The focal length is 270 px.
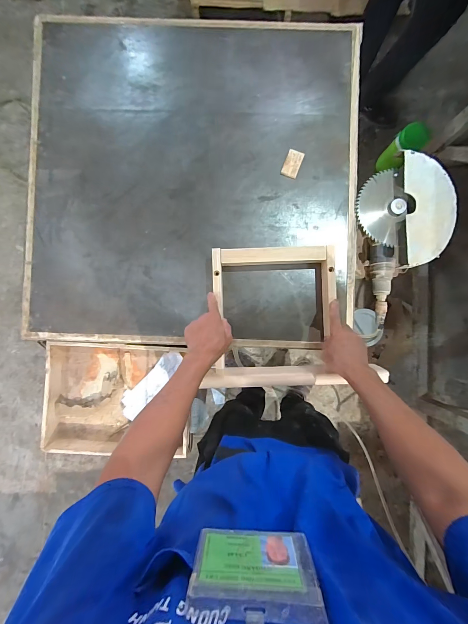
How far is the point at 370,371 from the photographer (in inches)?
20.91

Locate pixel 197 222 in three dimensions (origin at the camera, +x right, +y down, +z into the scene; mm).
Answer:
(-92, -225, 693)

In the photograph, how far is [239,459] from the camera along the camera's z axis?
1.440 feet

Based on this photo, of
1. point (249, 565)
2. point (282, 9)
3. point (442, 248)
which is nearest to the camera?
point (249, 565)

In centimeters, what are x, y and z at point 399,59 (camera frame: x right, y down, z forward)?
(71.9, -109.8, 119.0)

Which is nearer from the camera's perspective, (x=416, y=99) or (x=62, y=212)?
(x=62, y=212)

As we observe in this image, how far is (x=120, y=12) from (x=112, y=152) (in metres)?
1.44

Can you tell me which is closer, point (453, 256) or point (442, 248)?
point (442, 248)

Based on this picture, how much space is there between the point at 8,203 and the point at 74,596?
1694 mm

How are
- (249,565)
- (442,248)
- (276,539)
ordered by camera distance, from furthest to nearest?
1. (442,248)
2. (276,539)
3. (249,565)

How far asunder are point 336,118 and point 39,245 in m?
0.82

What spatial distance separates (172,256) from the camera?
69.3 centimetres

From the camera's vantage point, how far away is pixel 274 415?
133.8 cm

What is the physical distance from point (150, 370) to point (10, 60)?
6.380ft

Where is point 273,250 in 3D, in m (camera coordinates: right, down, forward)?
(0.097, -0.150, 0.667)

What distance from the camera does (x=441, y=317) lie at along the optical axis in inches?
56.02

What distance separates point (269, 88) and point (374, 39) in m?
0.84

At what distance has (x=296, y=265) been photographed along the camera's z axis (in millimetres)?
682

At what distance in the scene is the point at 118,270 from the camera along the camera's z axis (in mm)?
687

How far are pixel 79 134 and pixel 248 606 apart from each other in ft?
3.06

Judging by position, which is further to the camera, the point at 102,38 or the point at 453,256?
the point at 453,256

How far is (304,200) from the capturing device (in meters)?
0.70

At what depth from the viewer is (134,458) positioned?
347 millimetres
